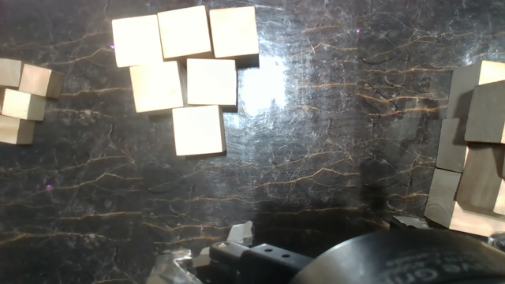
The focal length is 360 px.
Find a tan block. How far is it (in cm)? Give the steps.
Position in the image: (183, 23)
Endpoints: (161, 37), (209, 31)
Apparent size = sqrt((209 - 161)**2 + (37 - 31)**2) = 48 px
Actual size ~ 5.0 cm
Depth = focal length * actual size / apparent size = 360 * 5.0 / 48 = 37.5 cm
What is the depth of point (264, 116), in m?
0.423
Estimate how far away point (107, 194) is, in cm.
42.6
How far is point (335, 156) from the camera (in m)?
0.423
